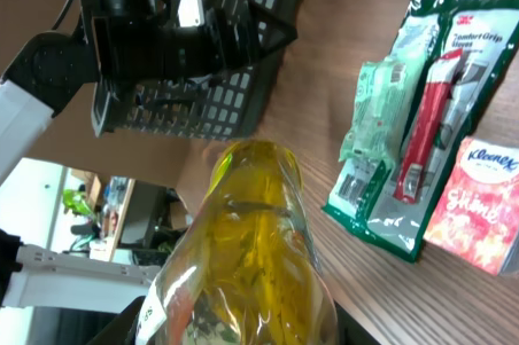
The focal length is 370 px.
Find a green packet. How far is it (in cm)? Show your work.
Position in the image: (389, 77)
Opposite edges: (367, 157), (396, 54)
Apparent size = √((396 − 367)² + (157 − 54)²) = 107 px
Actual size ≈ 12.2 cm
Depth = focal length × actual size / apparent size = 370 × 12.2 / 107 = 42.2 cm
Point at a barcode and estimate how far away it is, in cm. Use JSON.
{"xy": [353, 185], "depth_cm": 45.0}
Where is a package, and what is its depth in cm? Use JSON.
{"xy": [506, 183], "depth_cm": 21.0}
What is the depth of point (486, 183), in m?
0.220
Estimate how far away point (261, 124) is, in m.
0.702
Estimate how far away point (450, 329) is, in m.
0.331
